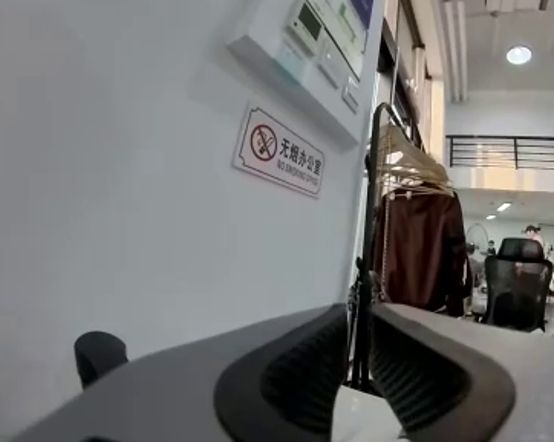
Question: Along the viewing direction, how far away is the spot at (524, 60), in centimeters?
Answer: 217.0

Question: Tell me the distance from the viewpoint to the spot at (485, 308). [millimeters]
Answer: 1201

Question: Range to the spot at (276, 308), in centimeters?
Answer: 47.3

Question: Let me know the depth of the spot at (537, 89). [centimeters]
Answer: 251.8

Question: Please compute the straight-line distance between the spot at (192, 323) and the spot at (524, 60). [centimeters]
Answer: 623.5

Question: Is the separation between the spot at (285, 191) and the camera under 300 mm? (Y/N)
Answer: N

